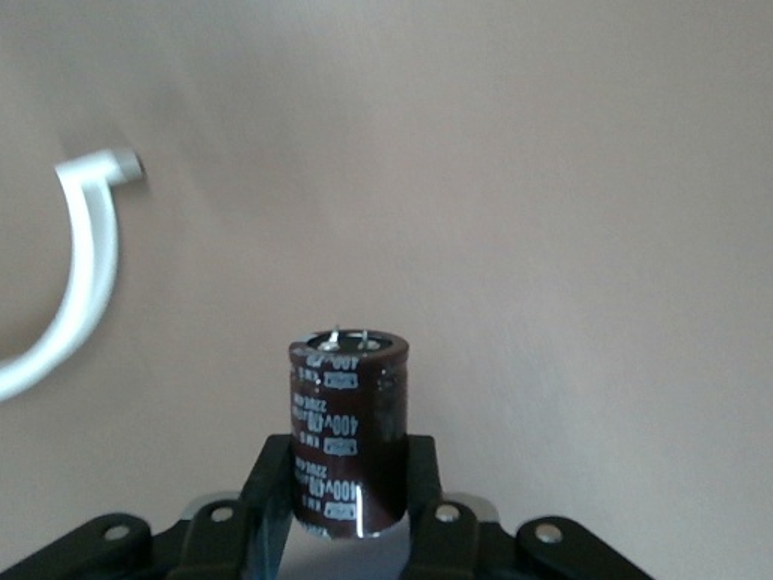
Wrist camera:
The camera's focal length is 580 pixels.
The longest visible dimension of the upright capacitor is 5 centimeters.
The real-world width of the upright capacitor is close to 3 centimeters.
